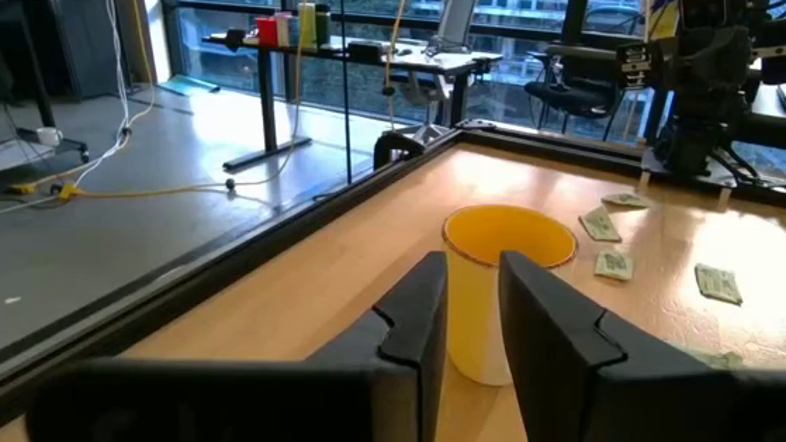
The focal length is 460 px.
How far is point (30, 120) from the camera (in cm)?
298.2
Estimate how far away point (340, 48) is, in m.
2.091
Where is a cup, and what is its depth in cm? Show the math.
Pixel: (488, 230)
Edge pixels: (450, 357), (524, 209)
Apparent span = √((524 - 450)² + (357 - 209)²) = 165 px
True span ≈ 11.5 cm
Depth = focal length · true span / apparent span = 460 · 11.5 / 165 = 32.1 cm
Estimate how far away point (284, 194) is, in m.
2.295
